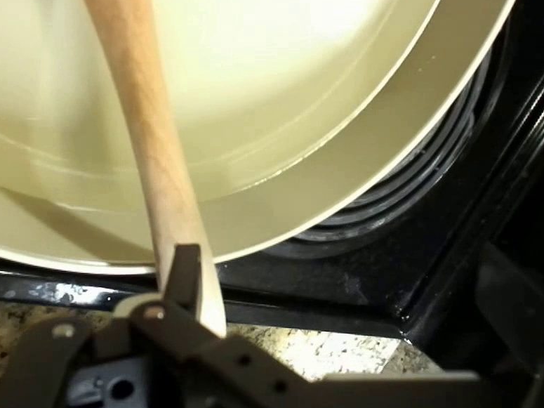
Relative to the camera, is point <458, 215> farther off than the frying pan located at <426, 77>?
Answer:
Yes.
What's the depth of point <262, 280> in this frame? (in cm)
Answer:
33
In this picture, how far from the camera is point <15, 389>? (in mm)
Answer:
88
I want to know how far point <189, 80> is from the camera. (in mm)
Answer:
222
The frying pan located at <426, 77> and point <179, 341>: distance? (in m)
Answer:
0.19
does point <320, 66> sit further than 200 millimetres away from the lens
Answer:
Yes.
